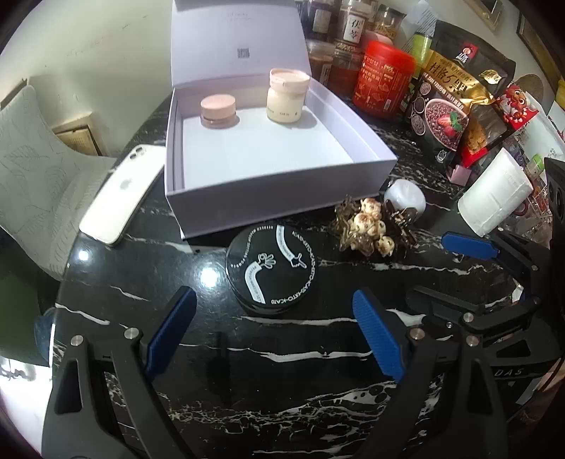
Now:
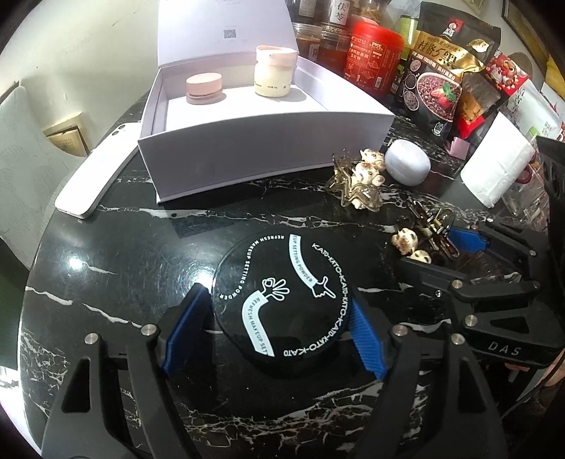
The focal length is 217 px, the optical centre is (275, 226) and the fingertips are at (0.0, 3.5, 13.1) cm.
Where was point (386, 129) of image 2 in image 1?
[390, 169]
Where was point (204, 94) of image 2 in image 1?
[219, 119]
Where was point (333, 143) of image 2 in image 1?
[338, 187]
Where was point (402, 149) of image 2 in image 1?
[401, 189]
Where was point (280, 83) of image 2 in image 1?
[292, 110]
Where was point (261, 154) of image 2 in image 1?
[275, 201]
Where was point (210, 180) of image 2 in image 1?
[228, 222]
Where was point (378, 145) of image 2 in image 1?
[379, 184]
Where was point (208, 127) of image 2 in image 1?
[227, 185]
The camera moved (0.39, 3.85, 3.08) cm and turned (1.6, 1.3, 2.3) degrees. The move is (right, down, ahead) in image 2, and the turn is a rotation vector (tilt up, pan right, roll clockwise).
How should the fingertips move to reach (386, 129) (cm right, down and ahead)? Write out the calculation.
In image 1: (390, 169)
Lens distortion: too large to triangulate
Depth ~ 18.3 cm
Right of the camera ~ 11.2 cm
Down from the camera ~ -9.8 cm
From the fingertips = (right, down, depth) - fingertips = (11.2, -9.8, 18.3) - (0.0, 3.5, 13.1) = (11.2, -13.3, 5.2) cm
Between the fingers? no
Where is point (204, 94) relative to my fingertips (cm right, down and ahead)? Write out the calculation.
In image 1: (219, 119)
Lens distortion: too large to triangulate
Depth ~ 24.3 cm
Right of the camera ~ -9.6 cm
Down from the camera ~ -17.8 cm
From the fingertips = (right, down, depth) - fingertips = (-9.6, -17.8, 24.3) - (0.0, 3.5, 13.1) = (-9.6, -21.3, 11.2) cm
Between the fingers? no
